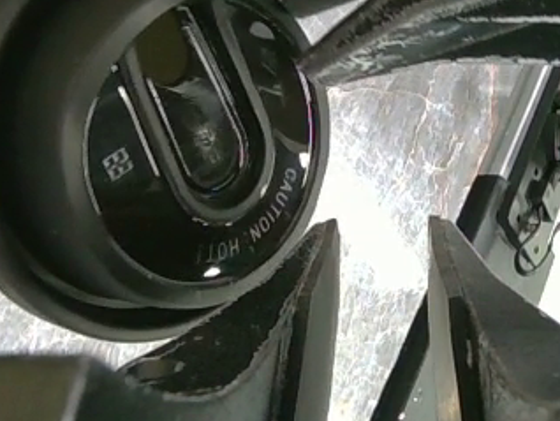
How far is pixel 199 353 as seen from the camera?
8.3cm

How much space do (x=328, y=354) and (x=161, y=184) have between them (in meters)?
0.046

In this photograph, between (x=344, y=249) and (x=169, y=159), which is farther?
(x=344, y=249)

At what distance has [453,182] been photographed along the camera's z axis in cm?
41.2

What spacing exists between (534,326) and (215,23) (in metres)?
0.089

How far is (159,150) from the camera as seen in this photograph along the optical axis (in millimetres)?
135

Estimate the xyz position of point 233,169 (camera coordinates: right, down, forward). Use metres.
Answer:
(-0.010, -0.009, 0.153)

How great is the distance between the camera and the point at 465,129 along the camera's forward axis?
418 mm

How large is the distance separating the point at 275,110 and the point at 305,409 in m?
0.078

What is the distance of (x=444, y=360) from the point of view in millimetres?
115

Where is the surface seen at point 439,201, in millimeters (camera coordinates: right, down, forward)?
(94, -5, 403)

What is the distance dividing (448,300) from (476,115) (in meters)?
0.348

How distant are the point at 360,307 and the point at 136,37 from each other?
253mm

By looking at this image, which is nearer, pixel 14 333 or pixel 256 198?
pixel 256 198

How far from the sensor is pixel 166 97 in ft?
0.469

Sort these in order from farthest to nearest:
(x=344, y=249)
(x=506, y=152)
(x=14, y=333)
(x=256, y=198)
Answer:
(x=506, y=152)
(x=344, y=249)
(x=14, y=333)
(x=256, y=198)

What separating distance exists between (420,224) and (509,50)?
25.4 centimetres

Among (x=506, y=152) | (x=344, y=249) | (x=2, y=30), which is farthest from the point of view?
(x=506, y=152)

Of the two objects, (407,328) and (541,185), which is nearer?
(407,328)

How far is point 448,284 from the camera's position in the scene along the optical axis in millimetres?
105

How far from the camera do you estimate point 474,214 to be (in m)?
0.440

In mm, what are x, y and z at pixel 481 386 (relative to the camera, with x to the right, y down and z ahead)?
(21, 19, 73)

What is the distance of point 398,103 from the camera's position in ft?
1.195
